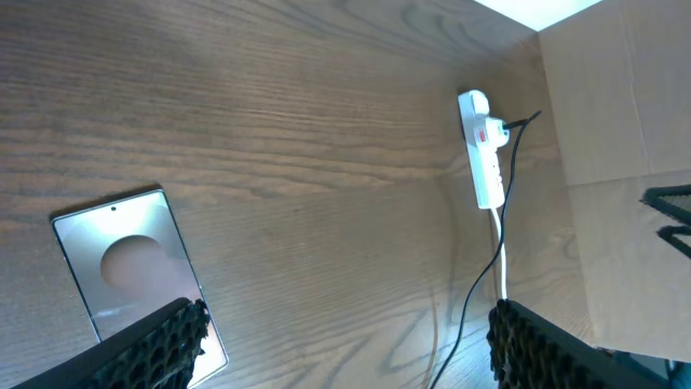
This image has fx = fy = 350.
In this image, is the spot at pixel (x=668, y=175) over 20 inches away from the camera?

Yep

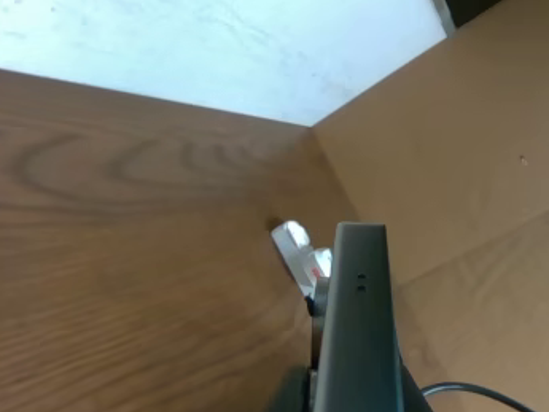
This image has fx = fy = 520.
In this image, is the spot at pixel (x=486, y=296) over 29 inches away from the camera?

Yep

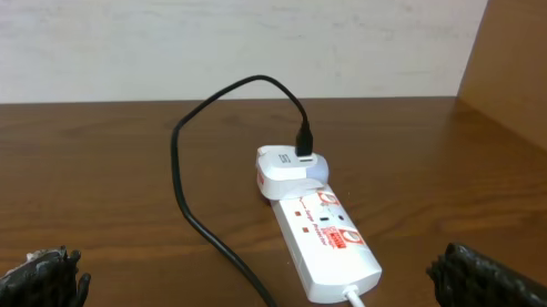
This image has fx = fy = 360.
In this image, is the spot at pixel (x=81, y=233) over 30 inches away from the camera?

Nope

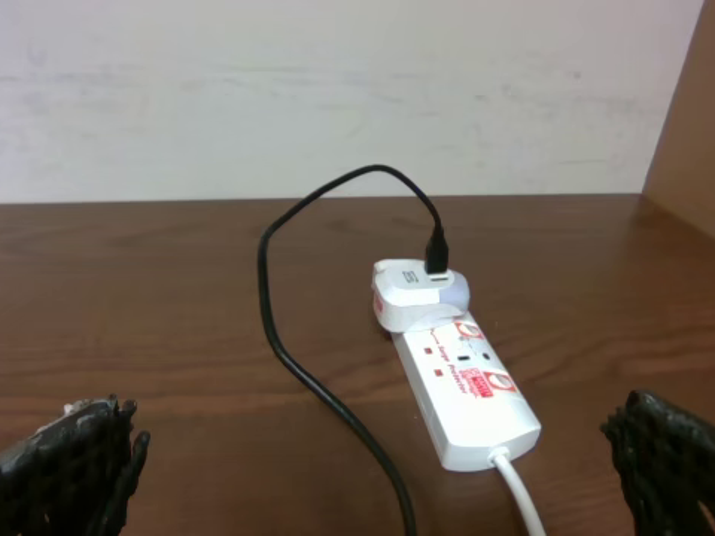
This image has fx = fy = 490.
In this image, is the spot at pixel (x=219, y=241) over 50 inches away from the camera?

Nope

